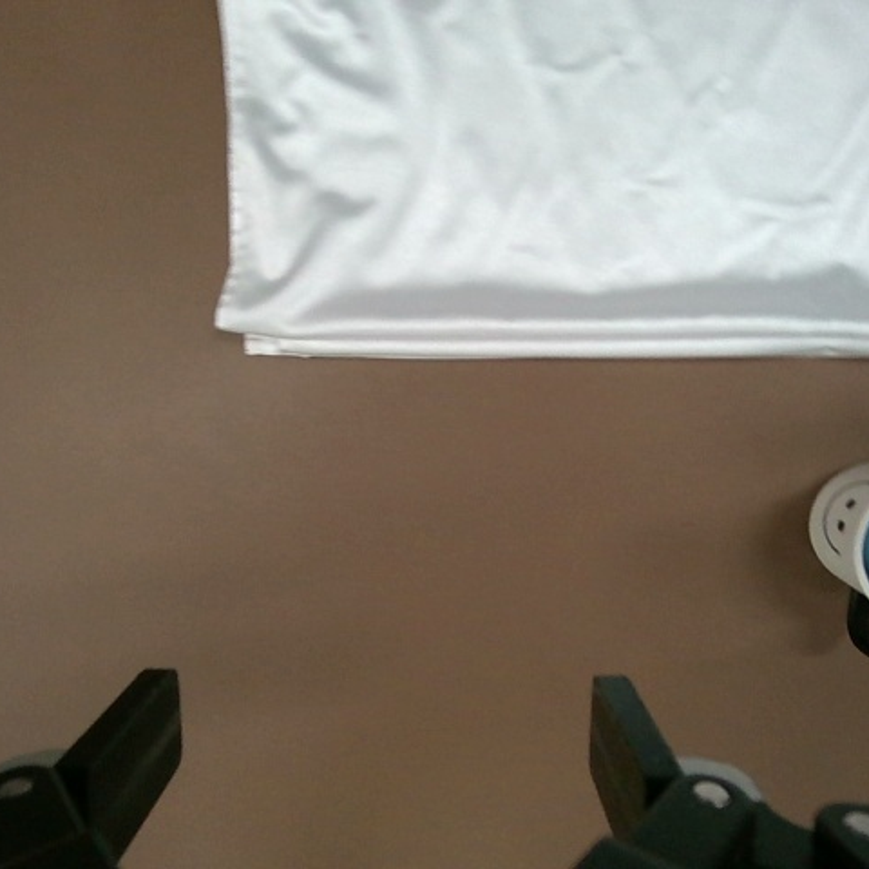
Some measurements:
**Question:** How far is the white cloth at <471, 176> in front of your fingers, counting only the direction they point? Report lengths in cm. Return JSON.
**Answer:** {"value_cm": 36.1}

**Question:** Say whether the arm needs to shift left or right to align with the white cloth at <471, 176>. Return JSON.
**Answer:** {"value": "right"}

